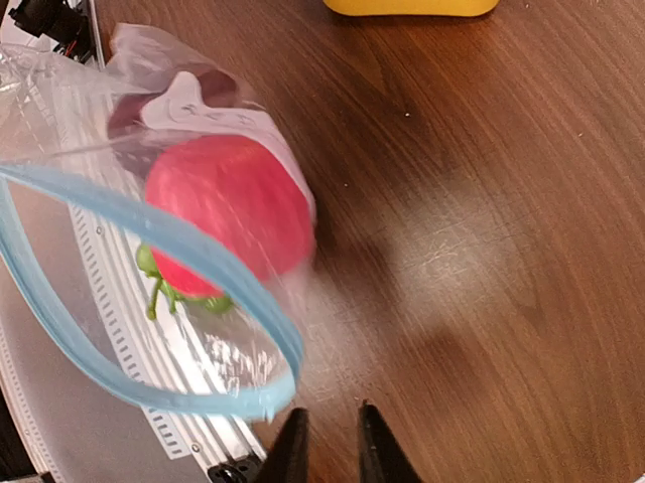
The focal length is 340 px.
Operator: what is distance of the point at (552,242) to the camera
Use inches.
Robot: 9.5 in.
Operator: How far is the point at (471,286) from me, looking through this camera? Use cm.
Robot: 25.6 cm.
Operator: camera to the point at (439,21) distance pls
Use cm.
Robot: 27.4 cm.
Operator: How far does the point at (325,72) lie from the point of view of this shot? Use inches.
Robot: 11.7 in.
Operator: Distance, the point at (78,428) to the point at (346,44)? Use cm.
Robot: 60.6 cm.
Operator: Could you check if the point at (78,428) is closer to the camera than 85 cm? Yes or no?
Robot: Yes.
